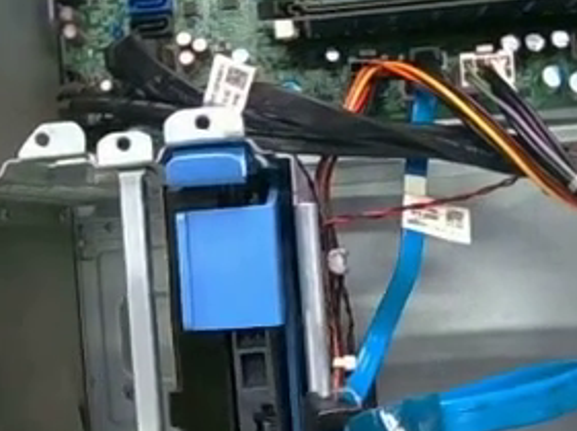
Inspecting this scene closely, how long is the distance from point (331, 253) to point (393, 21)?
0.10 meters

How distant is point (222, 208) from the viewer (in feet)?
0.60

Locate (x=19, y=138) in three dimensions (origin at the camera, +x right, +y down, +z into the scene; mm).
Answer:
(-87, -25, 261)

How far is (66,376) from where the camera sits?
0.999 ft

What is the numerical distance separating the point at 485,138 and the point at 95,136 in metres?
0.15

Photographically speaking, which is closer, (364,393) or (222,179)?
(222,179)

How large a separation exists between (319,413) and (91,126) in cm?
17.7

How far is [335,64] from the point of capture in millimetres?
312

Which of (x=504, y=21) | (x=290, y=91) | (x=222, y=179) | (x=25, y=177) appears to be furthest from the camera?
(x=504, y=21)

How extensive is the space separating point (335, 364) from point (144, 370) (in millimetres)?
89

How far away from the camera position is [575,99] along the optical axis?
310 millimetres

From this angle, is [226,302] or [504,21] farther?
[504,21]

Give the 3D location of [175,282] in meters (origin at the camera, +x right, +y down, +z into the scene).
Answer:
(-0.025, 0.015, 0.180)

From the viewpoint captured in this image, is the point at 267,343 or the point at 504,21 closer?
the point at 267,343

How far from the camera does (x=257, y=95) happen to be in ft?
0.82

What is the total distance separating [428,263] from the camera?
1.088ft

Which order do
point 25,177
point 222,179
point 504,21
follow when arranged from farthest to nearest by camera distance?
point 504,21 > point 25,177 > point 222,179

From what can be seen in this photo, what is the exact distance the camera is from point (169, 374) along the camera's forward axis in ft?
0.60

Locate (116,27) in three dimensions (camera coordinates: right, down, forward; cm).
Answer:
(-6.8, -7.4, 31.8)

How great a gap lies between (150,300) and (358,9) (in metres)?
0.16

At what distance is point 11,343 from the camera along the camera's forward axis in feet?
0.83

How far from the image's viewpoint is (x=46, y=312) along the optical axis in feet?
0.94

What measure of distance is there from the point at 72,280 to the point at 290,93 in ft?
0.44
